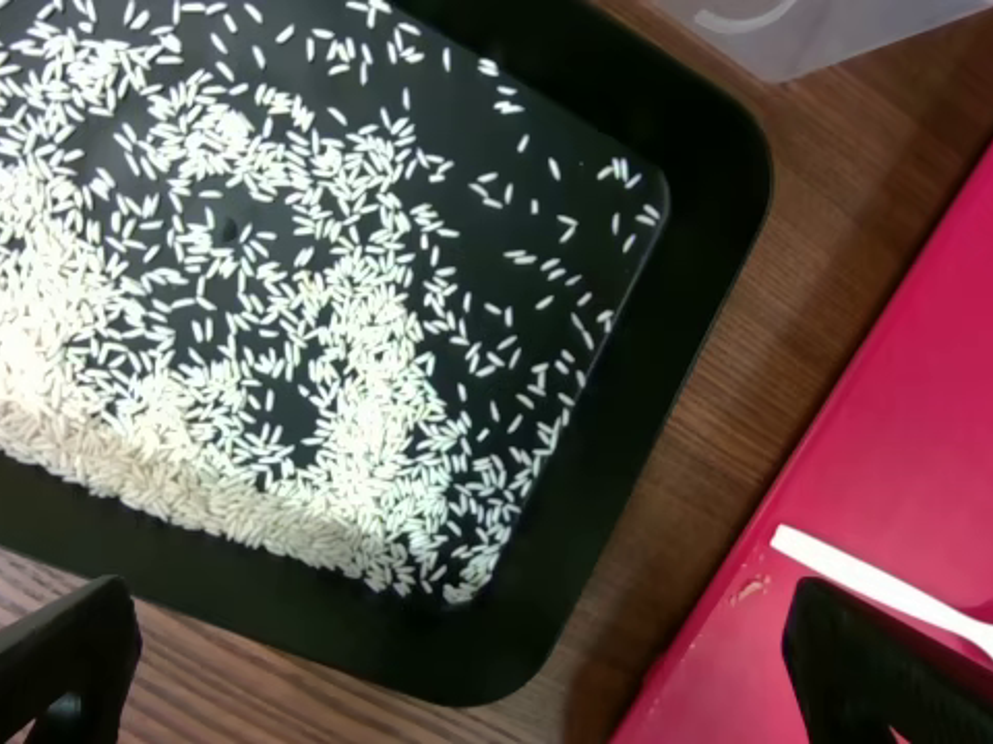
Is the black tray at (458, 654) less than 22 centimetres from the gripper's fingertips?
1) Yes 2) No
1
